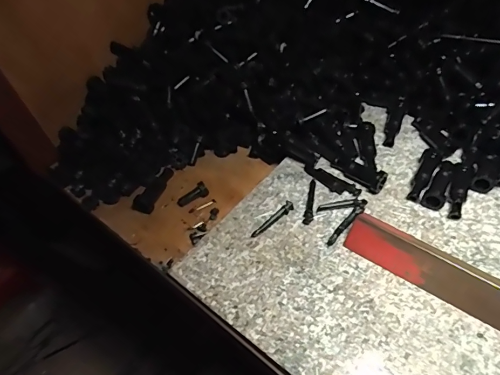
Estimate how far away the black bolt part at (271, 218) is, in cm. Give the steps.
Opposite edges: (254, 237), (292, 202)
Physical size ≈ 5.6 cm
Size in the image = √((292 - 254)² + (237 - 202)²) = 52 px
Focal length ≈ 400 px
Depth = focal length · physical size / size in the image = 400 · 5.6 / 52 = 43.1 cm
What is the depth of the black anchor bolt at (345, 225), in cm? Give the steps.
Opposite edges: (364, 199), (331, 246)
Physical size ≈ 6.1 cm
Size in the image = √((364 - 331)² + (246 - 199)²) = 57 px
Depth = focal length · physical size / size in the image = 400 · 6.1 / 57 = 42.8 cm
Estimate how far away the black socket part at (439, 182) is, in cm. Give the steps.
Opposite edges: (452, 163), (429, 208)
Physical size ≈ 5.6 cm
Size in the image = √((452 - 429)² + (208 - 163)²) = 51 px
Depth = focal length · physical size / size in the image = 400 · 5.6 / 51 = 43.9 cm
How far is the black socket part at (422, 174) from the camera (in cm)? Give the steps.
Opposite edges: (436, 150), (407, 199)
Physical size ≈ 6.4 cm
Size in the image = √((436 - 407)² + (199 - 150)²) = 57 px
Depth = focal length · physical size / size in the image = 400 · 6.4 / 57 = 44.9 cm
